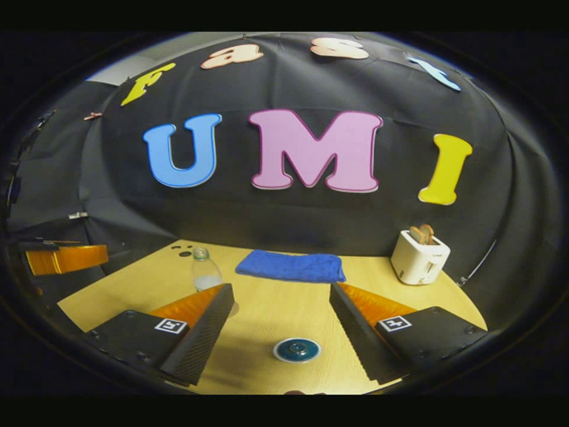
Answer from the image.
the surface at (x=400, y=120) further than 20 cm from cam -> Yes.
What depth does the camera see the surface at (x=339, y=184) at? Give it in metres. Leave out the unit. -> 0.569
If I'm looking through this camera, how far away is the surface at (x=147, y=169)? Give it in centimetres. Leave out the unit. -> 66.8
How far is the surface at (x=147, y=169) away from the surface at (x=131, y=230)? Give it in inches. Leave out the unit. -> 16.0
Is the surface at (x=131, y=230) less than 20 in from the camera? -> No.
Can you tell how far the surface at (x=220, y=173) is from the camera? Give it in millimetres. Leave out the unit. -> 626
